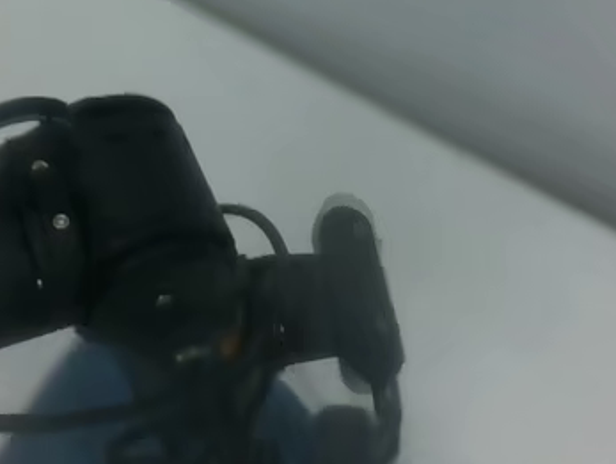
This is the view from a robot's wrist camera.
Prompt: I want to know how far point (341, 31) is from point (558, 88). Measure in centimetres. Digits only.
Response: 16.4

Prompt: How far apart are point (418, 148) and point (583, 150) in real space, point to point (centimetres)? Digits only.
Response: 11.2

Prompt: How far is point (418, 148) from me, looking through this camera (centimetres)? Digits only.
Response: 78.8

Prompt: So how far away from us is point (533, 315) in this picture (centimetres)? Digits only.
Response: 72.3

